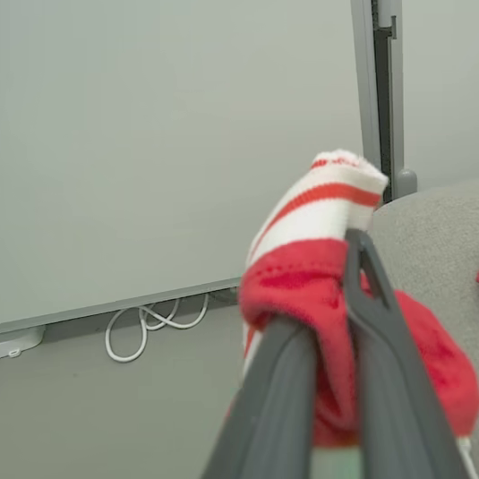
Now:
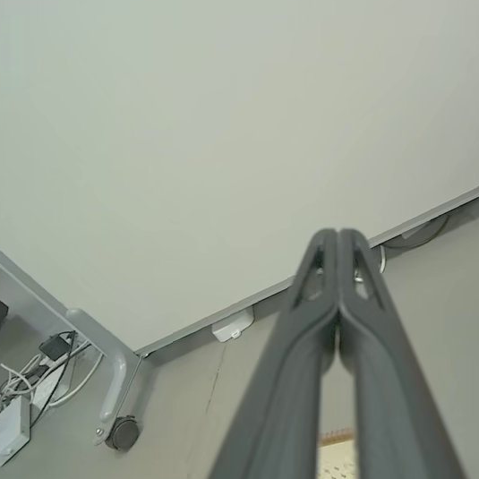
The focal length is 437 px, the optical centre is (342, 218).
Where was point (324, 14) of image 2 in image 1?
[210, 65]
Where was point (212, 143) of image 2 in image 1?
[52, 145]
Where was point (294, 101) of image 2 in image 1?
[155, 132]
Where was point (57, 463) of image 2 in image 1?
out of view
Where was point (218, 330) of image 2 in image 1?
out of view
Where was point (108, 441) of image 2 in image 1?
out of view
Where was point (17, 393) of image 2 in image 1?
out of view
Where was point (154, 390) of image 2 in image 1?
out of view
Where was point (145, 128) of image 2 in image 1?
out of view
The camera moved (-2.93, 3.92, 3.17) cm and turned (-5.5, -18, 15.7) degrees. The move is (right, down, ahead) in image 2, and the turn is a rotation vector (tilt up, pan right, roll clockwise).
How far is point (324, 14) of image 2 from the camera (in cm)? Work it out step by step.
In image 1: (210, 65)
Lens distortion: small
Corrected for the turn = (210, 65) rotated by (5.5, 18, -15.7) degrees = (307, 49)
Parallax in y = 49 - 14 = 35 px
Pixels from centre = 49 - 218 = -169 px
Depth = (focal length * move down - pixels from centre * move ahead) / parallax = (437 * 3.92 - (-169) * 3.17) / 35 = (1713.04 - (-535.73)) / 35 = 2248.77 / 35 = 64.3 cm
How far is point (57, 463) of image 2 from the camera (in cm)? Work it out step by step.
In image 1: out of view, so can't triangulate
Estimated depth: about 95.3 cm
